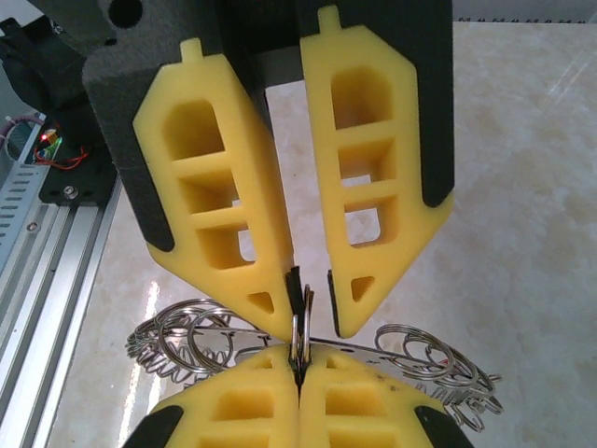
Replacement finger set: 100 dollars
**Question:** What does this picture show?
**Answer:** Yellow gripper fingers are working around a bunch of silvery metal rings and coils over a pale, marbled surface.

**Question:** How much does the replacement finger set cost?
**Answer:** 100 dollars

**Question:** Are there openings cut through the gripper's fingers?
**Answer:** Yes, there are.

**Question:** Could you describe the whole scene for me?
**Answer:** Two pairs of yellow fingers with cut-out openings, one at the top and one at the bottom, meet near a cluster of shiny wire rings and coils. Beneath them is a pale, marbled surface. On the left there is a metal rail with black equipment, some wires and small lights.

**Question:** Is the surface at column 66, row 355 set back farther from the camera than the surface at column 341, row 228?
**Answer:** yes

**Question:** distance from the surface at column 72, row 358 to the table at column 522, row 188 (centimeters)? Leave out the unit.
**Answer:** 48.3

**Question:** I'd like the distance from the camera to the table at column 522, row 188. Use centimeters. Leave out the unit.
**Answer:** 41.1

